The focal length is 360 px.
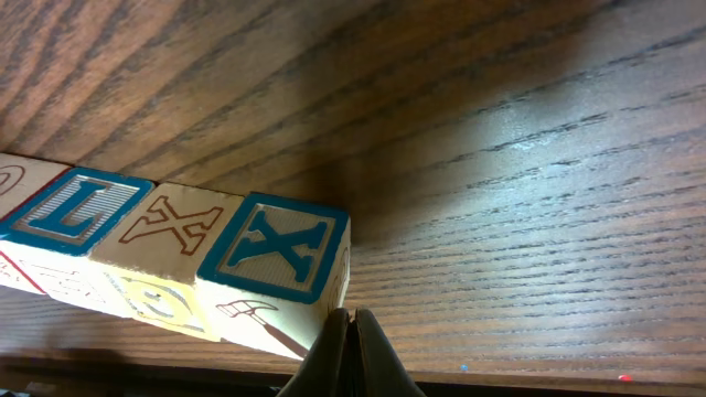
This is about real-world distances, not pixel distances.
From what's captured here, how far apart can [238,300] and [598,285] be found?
0.298 feet

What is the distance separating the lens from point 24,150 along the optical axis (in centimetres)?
11.4

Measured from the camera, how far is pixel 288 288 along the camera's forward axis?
79 millimetres

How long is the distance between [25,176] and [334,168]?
98 millimetres

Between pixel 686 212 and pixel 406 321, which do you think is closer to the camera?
pixel 686 212

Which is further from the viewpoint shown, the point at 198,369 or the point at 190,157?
the point at 198,369

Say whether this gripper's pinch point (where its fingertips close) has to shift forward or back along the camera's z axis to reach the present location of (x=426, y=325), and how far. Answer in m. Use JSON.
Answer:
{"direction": "forward", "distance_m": 0.030}

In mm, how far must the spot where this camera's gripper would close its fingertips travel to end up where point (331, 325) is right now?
16

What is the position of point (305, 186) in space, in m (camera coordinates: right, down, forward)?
(-0.012, -0.003, 0.094)

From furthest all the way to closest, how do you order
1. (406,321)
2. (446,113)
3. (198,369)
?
(198,369)
(406,321)
(446,113)

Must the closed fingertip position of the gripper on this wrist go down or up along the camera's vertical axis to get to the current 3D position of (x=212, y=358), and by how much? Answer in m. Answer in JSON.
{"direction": "down", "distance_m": 0.060}

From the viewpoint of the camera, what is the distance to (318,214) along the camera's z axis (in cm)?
9.5

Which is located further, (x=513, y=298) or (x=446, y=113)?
(x=513, y=298)

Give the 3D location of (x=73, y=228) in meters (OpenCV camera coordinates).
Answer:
(-0.073, 0.008, 0.094)

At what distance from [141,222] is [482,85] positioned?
90mm

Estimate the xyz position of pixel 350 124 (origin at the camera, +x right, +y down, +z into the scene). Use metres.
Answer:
(0.000, -0.016, 0.078)

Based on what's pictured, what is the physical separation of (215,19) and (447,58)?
0.04 metres

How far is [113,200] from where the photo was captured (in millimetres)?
102

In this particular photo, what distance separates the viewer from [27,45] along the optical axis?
8.5 centimetres

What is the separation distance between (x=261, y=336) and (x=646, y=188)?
0.304 feet

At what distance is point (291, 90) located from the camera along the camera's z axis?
0.08m

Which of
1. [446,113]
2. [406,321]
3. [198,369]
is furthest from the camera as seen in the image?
[198,369]

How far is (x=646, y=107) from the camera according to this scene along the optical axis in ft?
0.20

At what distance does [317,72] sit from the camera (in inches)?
2.83

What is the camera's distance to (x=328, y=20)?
65 mm

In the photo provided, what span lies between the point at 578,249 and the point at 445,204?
0.112ft

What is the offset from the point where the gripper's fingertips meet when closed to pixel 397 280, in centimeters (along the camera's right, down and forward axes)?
(1.5, -0.9, 1.7)
